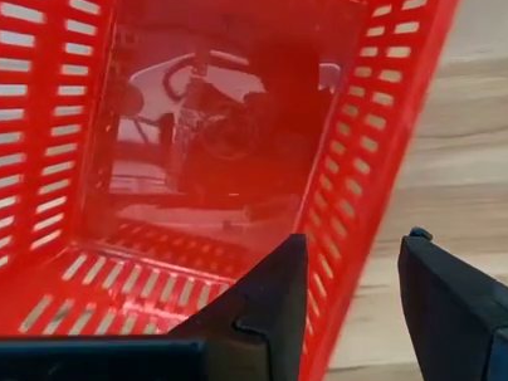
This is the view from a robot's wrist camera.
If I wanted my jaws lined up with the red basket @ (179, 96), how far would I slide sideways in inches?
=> Maybe 2.5 in left.
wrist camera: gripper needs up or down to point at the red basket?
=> Up from the camera's view.
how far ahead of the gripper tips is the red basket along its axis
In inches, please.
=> 2.4 in more.
